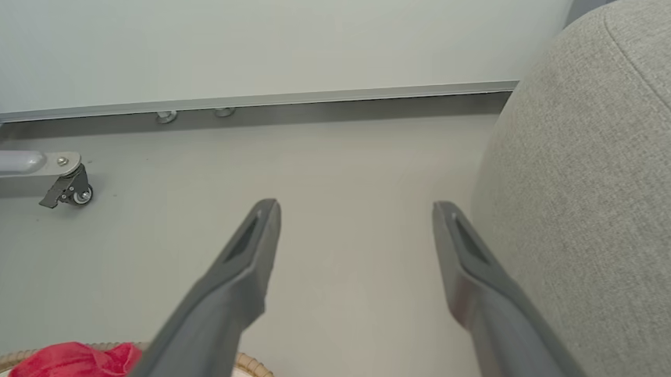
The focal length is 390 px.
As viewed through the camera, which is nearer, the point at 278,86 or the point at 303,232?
the point at 303,232

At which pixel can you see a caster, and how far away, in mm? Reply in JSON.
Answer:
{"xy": [69, 190], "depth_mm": 565}

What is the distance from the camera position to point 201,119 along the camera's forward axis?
70.8 cm

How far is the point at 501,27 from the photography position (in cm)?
49.8

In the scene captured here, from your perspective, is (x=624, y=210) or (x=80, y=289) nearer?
(x=624, y=210)

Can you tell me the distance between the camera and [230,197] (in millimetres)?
581

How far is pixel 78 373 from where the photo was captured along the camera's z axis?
0.946 feet

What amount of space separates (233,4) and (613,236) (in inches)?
19.07

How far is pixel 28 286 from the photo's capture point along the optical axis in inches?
20.61

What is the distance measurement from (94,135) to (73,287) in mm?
318

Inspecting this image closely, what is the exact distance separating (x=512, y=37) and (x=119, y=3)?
525 millimetres

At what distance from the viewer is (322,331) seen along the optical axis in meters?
0.443

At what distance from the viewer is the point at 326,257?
0.502 metres

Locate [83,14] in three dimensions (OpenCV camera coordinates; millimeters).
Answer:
(-337, -233, 502)

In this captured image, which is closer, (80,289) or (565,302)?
(565,302)

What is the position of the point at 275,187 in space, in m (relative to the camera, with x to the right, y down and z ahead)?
(-0.091, -0.001, 0.586)

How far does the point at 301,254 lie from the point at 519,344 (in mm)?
453

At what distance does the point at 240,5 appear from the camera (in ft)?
1.605
